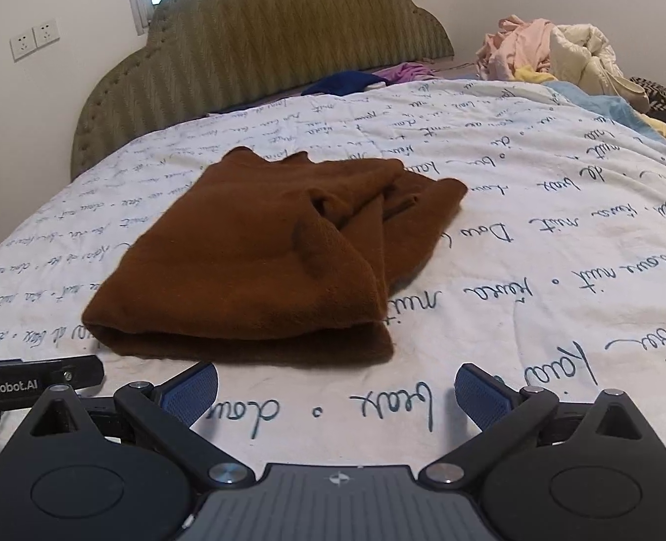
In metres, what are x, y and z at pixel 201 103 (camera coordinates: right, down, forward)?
(-0.477, -0.607, 1.174)

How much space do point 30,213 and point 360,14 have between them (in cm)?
163.6

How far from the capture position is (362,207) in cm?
25.4

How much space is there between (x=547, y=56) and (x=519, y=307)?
98.9 cm

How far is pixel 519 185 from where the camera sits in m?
0.305

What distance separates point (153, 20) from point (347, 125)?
99.6 centimetres

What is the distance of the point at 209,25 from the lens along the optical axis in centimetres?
106.3

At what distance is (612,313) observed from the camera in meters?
0.164

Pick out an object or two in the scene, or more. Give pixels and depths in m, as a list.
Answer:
- white quilt [565, 255]: 0.216 m

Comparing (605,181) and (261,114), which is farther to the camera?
(261,114)

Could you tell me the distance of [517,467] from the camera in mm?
53

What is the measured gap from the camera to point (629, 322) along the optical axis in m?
0.154

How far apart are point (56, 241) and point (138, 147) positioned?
37.6 centimetres

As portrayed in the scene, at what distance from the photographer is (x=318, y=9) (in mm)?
1308

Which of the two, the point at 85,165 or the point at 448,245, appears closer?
the point at 448,245

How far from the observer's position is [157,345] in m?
0.208

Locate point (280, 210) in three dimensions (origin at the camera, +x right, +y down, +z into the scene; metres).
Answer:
(-0.036, -0.042, 0.252)

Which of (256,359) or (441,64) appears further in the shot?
(441,64)
